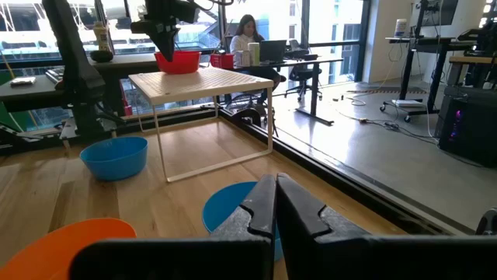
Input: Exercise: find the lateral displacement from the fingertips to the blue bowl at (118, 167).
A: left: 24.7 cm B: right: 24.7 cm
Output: A
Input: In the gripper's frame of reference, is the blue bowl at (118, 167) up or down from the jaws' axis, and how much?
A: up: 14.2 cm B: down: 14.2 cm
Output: B
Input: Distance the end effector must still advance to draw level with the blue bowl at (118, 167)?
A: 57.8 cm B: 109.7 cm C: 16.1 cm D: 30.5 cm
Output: D
